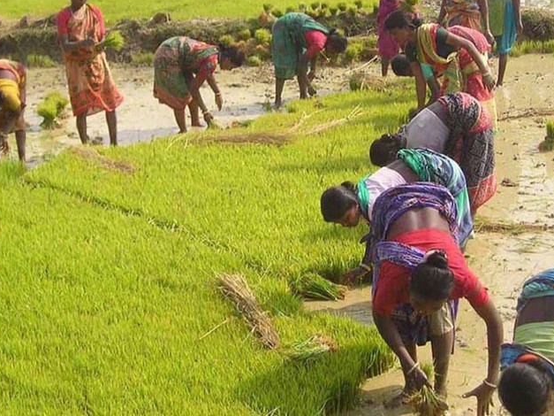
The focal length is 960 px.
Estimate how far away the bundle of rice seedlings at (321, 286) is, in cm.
538.3
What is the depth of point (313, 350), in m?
4.559
